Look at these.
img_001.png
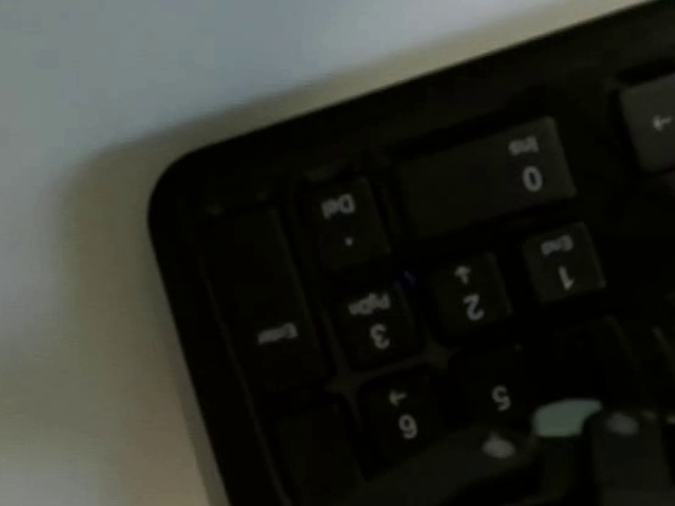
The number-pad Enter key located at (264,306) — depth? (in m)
0.178 meters.
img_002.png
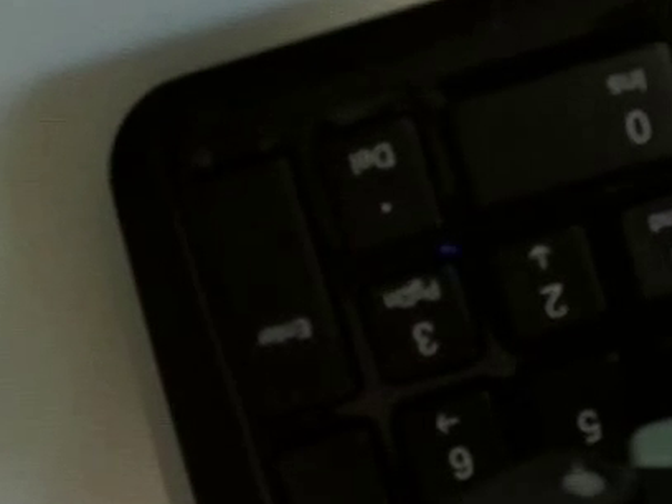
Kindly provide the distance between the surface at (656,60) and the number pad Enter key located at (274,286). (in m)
0.063 meters.
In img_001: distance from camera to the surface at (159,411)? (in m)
0.201 meters.
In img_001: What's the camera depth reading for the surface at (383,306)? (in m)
0.174 meters.
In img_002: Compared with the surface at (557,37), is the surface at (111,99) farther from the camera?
Yep.
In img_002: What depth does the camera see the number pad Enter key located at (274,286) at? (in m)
0.177 meters.
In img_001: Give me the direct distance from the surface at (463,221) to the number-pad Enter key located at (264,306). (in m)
0.042 meters.
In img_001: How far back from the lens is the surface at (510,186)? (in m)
0.170 meters.
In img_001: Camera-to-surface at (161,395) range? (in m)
0.201 meters.
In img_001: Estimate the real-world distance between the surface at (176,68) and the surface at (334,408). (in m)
0.080 meters.
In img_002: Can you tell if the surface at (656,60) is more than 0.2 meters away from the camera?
Nope.
